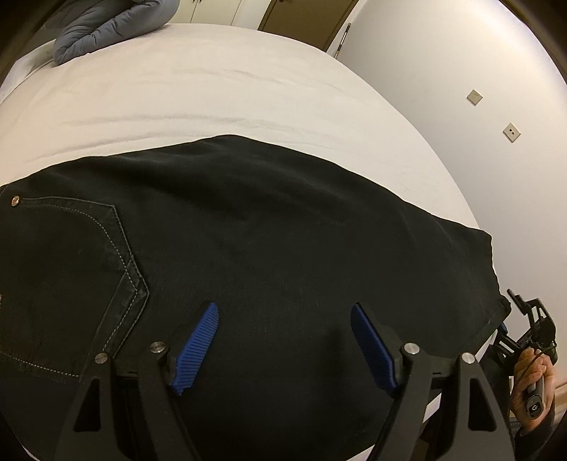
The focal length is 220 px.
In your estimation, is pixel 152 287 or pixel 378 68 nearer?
pixel 152 287

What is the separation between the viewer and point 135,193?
0.12 metres

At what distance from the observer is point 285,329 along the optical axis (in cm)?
11.1

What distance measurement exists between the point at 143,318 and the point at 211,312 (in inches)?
1.48

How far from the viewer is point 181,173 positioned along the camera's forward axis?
0.13 m

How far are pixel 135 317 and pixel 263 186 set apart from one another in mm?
114

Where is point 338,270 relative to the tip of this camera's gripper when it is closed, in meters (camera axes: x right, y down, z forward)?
(0.036, -0.017, 0.009)

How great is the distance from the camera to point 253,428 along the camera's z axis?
0.08 meters

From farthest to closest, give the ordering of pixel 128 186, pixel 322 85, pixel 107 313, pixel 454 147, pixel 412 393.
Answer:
pixel 454 147 → pixel 322 85 → pixel 128 186 → pixel 107 313 → pixel 412 393

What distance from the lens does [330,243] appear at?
0.15m

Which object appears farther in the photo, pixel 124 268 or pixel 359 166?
pixel 359 166

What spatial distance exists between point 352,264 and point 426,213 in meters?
0.14

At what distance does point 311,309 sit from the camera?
0.12 m

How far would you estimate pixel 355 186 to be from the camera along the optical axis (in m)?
0.18

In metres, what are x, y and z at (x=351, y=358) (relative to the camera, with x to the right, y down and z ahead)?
(0.039, 0.067, 0.112)

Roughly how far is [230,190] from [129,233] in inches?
2.79

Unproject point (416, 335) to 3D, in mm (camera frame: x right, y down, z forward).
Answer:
(101, 70, 136)

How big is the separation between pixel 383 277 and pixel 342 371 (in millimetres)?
76

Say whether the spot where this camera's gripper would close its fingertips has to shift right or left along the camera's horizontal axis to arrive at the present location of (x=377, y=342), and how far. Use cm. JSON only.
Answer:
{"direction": "right", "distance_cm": 3.7}

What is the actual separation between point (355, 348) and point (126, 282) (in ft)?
0.44

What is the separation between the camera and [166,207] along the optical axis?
0.12 metres

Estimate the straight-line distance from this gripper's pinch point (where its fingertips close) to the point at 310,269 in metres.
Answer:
0.03

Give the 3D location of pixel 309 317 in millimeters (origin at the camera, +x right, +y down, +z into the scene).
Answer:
(14, 42, 118)

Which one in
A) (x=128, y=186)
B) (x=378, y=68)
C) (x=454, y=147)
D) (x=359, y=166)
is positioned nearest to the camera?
(x=128, y=186)

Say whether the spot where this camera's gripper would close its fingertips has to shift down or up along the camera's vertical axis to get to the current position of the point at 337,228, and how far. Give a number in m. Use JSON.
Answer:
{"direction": "up", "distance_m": 0.046}

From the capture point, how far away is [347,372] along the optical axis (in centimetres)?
10.7

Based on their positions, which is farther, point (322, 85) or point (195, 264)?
point (322, 85)
